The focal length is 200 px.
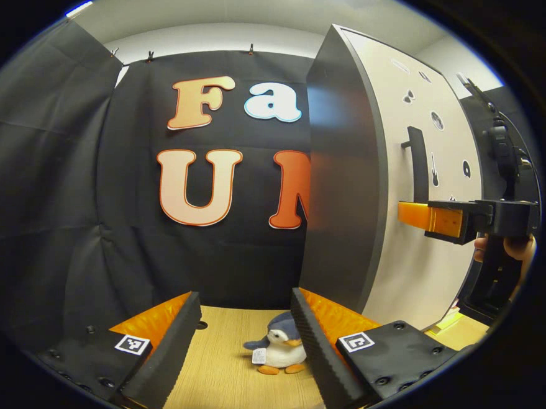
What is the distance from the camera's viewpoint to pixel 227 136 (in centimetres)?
70.4

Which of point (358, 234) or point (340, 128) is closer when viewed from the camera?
point (358, 234)

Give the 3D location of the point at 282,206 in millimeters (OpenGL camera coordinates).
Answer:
(33, -10, -686)

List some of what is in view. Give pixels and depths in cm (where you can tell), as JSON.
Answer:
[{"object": "wooden table", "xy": [219, 375]}, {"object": "dark vertical handle", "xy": [417, 164]}, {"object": "small plush penguin", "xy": [278, 350], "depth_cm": 34.4}, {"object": "cabinet", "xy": [343, 182], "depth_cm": 38.7}]

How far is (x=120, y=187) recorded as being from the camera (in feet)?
2.06

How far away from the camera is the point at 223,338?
490 millimetres

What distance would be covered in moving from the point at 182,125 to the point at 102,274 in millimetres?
807

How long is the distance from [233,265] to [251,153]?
0.47 metres

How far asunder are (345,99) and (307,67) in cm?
74.5

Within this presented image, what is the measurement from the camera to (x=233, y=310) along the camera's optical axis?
2.272 ft

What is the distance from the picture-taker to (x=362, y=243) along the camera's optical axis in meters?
0.30

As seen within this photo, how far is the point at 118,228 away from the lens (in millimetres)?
628

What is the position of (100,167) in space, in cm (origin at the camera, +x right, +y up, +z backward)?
(-69.3, 17.7, -57.0)

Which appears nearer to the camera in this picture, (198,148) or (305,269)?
(305,269)

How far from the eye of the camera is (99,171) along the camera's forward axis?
1.862 ft

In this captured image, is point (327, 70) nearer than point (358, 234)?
No

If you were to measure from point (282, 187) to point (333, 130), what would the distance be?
1.027 ft

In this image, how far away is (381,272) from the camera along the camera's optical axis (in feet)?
0.84
